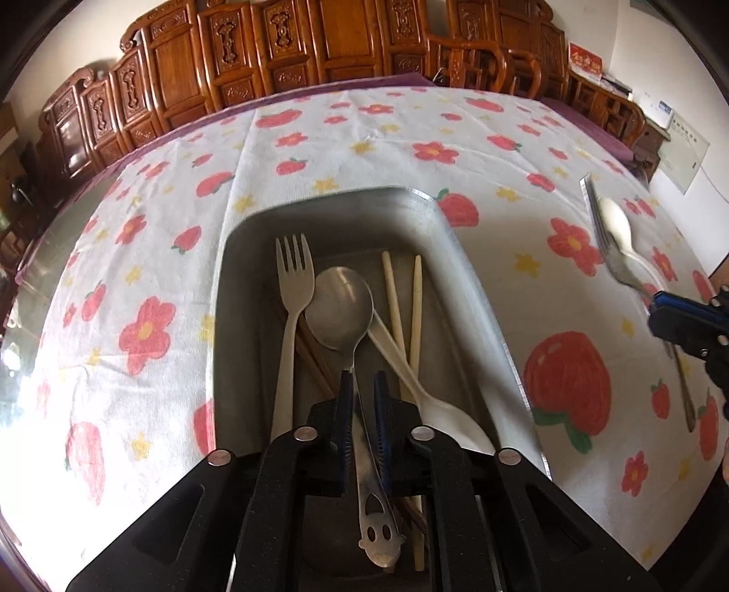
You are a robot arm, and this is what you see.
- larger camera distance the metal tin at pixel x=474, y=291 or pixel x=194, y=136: Pixel x=194, y=136
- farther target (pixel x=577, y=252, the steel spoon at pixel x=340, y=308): Pixel x=577, y=252
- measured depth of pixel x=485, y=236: 20.7 cm
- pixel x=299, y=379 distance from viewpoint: 15.5 cm
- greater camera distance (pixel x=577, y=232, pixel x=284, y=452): Pixel x=577, y=232
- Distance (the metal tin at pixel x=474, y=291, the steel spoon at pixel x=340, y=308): 7.2 cm
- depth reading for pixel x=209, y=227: 23.3 cm
